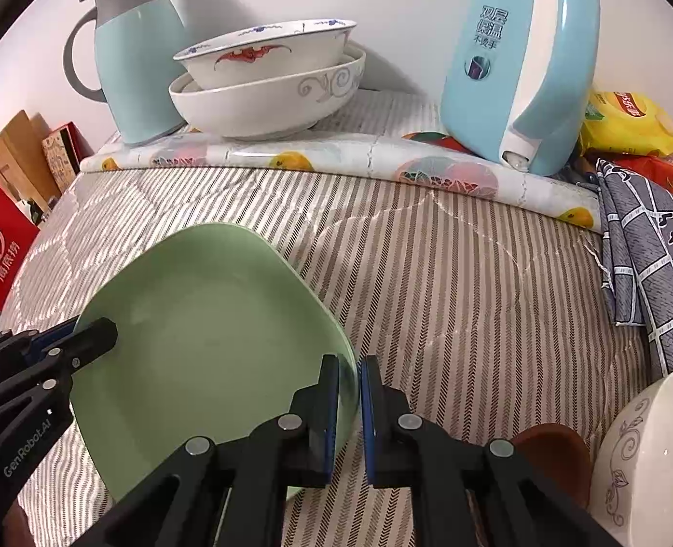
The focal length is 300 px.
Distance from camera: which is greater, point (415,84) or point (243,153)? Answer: point (415,84)
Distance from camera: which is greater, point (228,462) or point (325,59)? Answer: point (325,59)
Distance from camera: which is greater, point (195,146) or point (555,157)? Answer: point (195,146)
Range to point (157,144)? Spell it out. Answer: two hundred sixty-four millimetres
